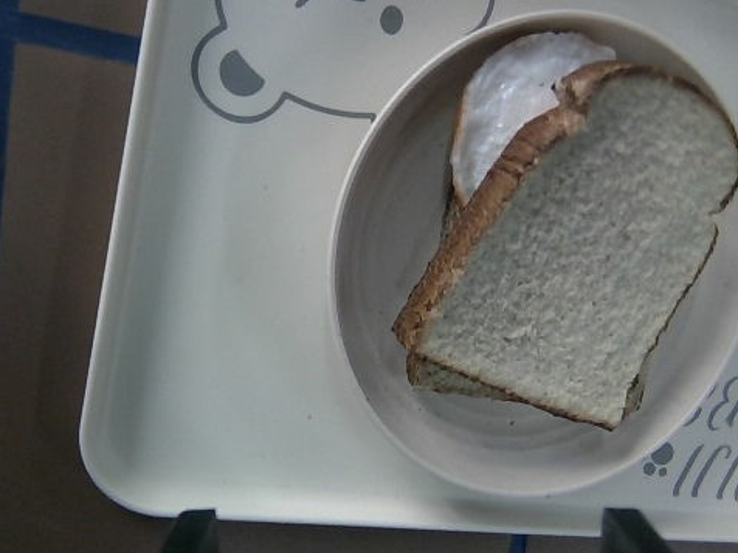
How far is the surface at (x=639, y=493) away from the surface at (x=667, y=536), in millimeters?
Answer:
around 29 mm
How far off is the surface at (x=301, y=68) from whoever took this picture, in millimeters?
Answer:
around 276 mm
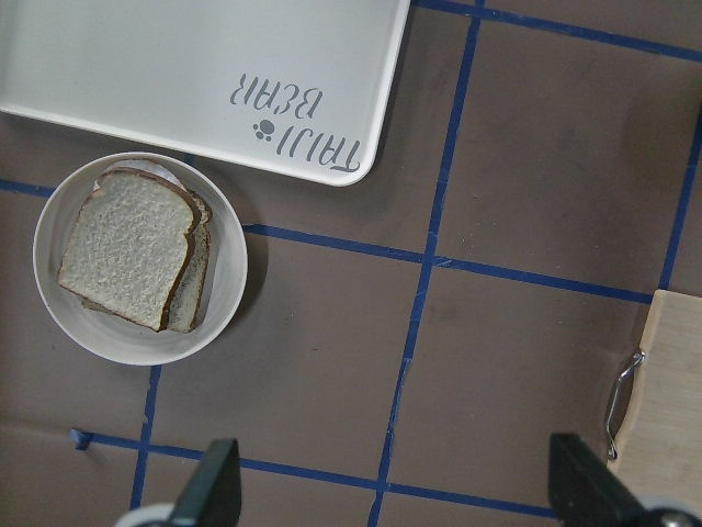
How far is the surface at (x=659, y=206) away from the surface at (x=304, y=372), in millimeters?
Answer:
around 388 mm
How far off is the surface at (x=451, y=332) from whoever took this picture, in millimeters?
Answer:
around 507 mm
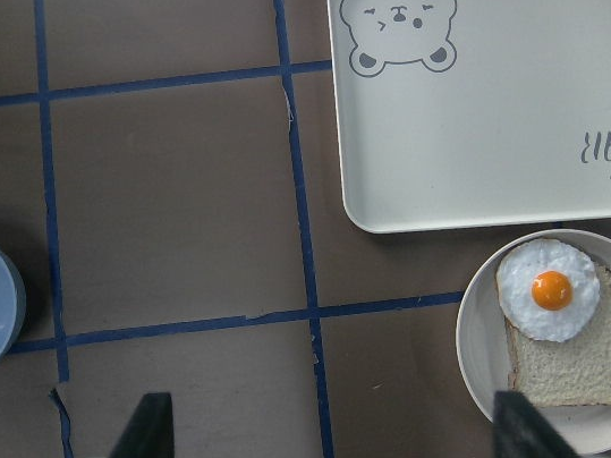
How far is the surface at (x=491, y=374) away from the surface at (x=557, y=446), in millimeters?
Answer:
around 400 mm
How far off is the surface at (x=116, y=218) from whoever took this picture, in millimeters?
Answer:
around 502 mm
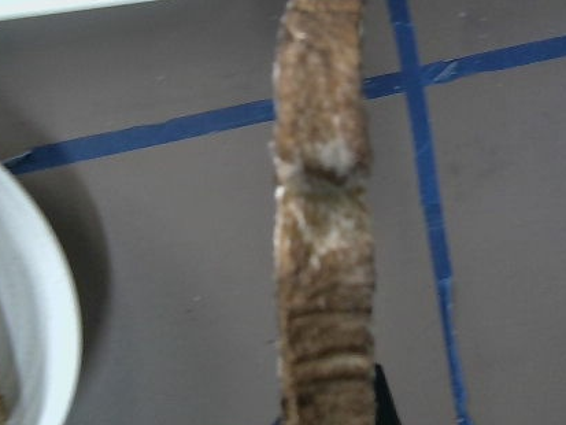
How far is the surface at (x=458, y=305) away from the surface at (x=80, y=259), in millimeters?
Answer:
around 185 mm
How far off is the surface at (x=80, y=259) from whoever took this picture, in millimeters?
Answer:
around 282 mm
